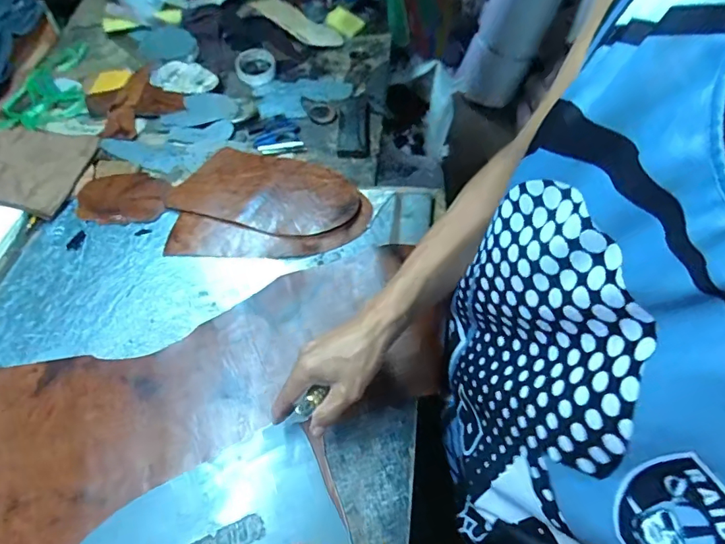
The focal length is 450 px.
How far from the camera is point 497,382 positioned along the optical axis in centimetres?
36.0

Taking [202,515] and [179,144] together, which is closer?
[202,515]

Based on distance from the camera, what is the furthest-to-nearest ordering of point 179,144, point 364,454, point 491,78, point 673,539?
point 491,78, point 179,144, point 364,454, point 673,539

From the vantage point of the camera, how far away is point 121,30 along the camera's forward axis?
107.5 centimetres

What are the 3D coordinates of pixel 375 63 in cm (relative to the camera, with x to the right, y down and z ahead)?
(2.4, -45.9, 99.9)

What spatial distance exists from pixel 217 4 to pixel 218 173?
0.57m

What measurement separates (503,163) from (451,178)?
1.74 metres

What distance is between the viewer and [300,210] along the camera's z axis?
0.68 m

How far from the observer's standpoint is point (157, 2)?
3.575 feet

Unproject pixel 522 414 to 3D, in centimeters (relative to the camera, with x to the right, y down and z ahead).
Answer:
(10.8, 9.8, 32.3)

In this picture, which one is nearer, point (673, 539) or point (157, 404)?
point (673, 539)

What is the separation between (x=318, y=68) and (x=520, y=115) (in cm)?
140.6

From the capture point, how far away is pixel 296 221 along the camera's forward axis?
0.67 m

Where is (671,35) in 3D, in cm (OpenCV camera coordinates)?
(13.0, -10.0, 20.4)

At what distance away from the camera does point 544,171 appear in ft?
0.93

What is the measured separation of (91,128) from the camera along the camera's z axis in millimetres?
859

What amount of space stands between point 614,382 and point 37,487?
567 mm

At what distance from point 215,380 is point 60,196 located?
432 millimetres

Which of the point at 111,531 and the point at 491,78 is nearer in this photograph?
the point at 111,531

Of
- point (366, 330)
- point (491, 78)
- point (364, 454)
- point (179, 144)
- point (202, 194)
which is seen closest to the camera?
point (366, 330)

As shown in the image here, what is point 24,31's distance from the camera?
93.3 cm

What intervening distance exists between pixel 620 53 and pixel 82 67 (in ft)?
3.92

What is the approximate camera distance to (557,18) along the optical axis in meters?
1.95
